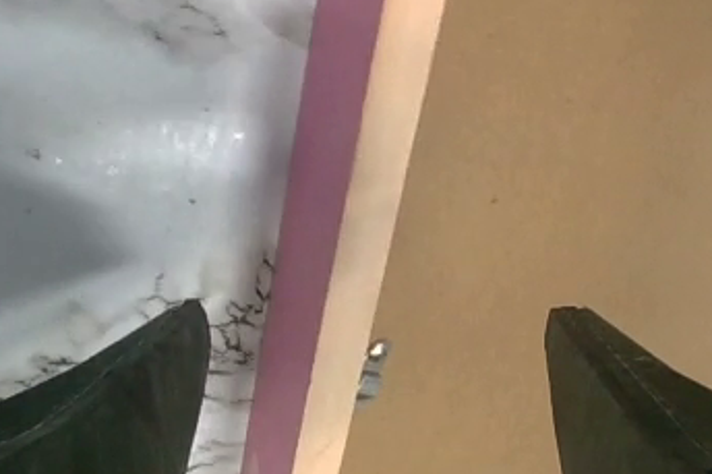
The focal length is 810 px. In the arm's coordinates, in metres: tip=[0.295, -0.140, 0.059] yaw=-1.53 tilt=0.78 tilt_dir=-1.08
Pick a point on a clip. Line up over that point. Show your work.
Clip: pixel (373, 367)
Going straight down, the gripper lands at: (257, 232)
Gap right in the picture: about 0.023 m
Gap up in the picture: about -0.046 m
Picture right, in the arm's axes = (cos(yaw), sin(yaw)) = (cos(-1.53), sin(-1.53)) = (0.041, -0.999)
Picture up, in the arm's axes = (-sin(yaw), cos(yaw)) = (0.999, 0.041)
Move = gap right * picture right + gap up * picture up = 0.023 * (0.041, -0.999) + (-0.046) * (0.999, 0.041) = (-0.045, -0.025) m
Target = tip + move = (0.295, -0.140) + (-0.045, -0.025) = (0.250, -0.165) m
Distance to move = sqrt((-0.045)^2 + (-0.025)^2) = 0.051 m
Lined up already (within 0.02 m)? 0.051 >= 0.02, so no
